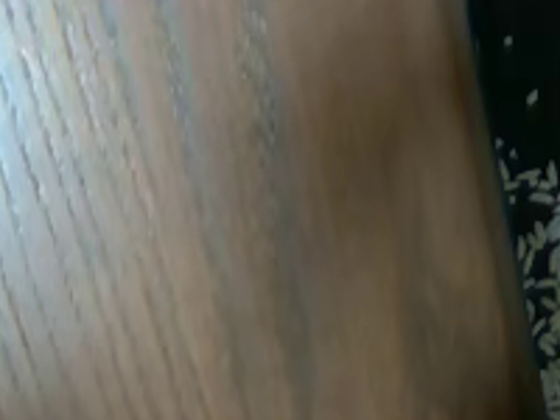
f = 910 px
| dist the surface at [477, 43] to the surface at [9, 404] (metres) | 0.142 |
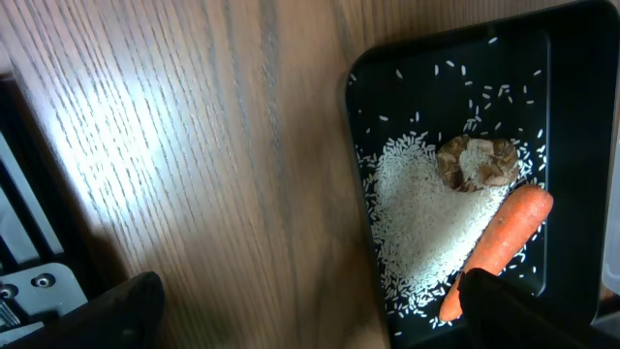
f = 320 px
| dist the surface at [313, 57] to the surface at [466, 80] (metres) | 0.113 |
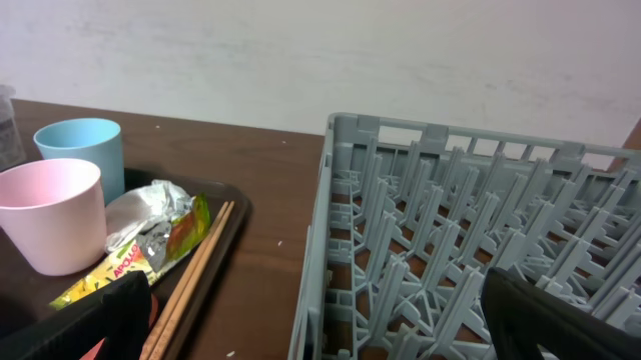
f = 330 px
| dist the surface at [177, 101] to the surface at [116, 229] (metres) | 0.357 |
